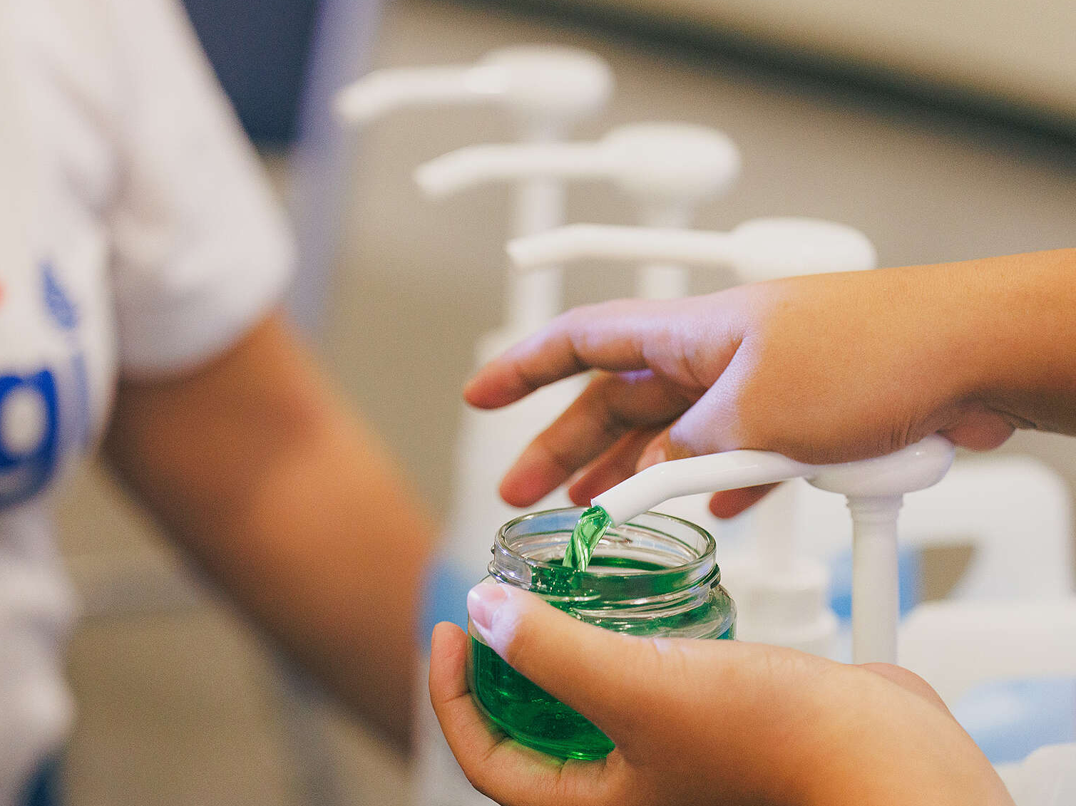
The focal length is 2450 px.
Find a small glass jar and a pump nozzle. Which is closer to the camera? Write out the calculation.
Small glass jar: pixel (605, 598), depth ≈ 56.0 cm
Pump nozzle: pixel (710, 248), depth ≈ 65.3 cm
Depths: 56.0 < 65.3
Answer: small glass jar
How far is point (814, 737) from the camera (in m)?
0.526
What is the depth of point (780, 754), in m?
0.527
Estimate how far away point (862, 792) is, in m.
0.519
